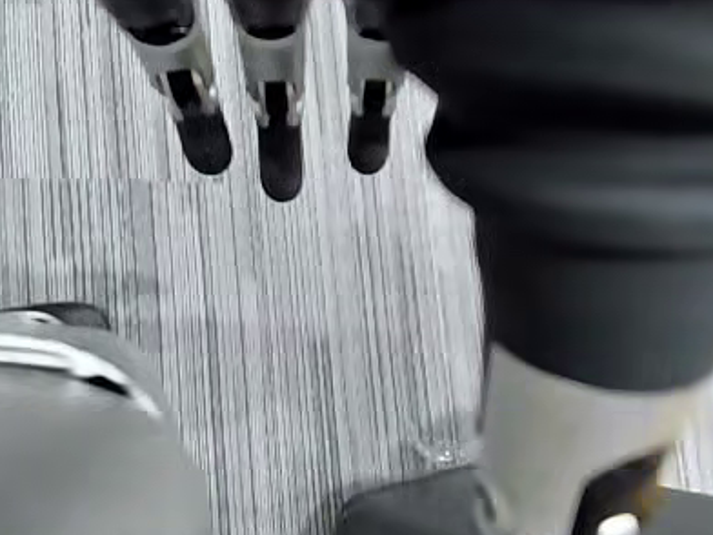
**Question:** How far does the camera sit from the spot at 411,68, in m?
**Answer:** 0.064 meters

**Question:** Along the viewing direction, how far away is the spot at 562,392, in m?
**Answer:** 0.066 meters

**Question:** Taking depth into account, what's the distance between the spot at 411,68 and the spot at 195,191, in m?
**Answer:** 0.531 meters

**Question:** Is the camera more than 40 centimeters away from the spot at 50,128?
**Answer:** yes

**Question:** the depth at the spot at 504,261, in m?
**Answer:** 0.069 meters

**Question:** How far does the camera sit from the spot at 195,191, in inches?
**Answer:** 22.2 inches

